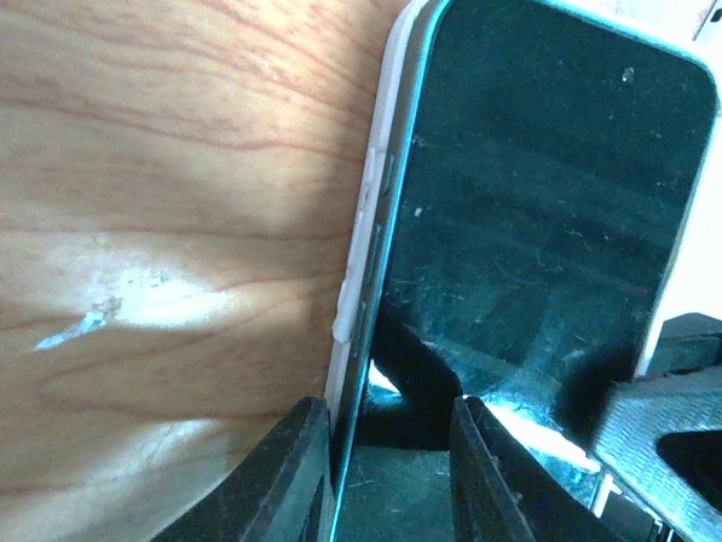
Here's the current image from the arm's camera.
tool tip to the phone near (541, 131), in tool frame
(Unit: cm)
2.9 centimeters to the right / 5.4 centimeters up / 2.2 centimeters forward
